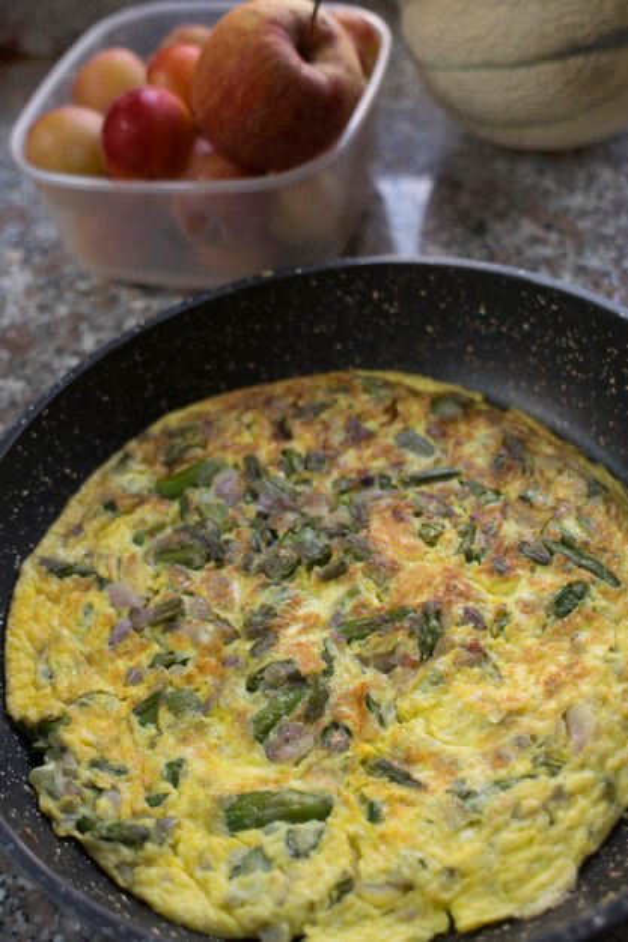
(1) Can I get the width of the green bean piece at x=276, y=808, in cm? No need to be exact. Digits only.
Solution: 1
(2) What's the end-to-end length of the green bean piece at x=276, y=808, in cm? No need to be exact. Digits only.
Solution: 4
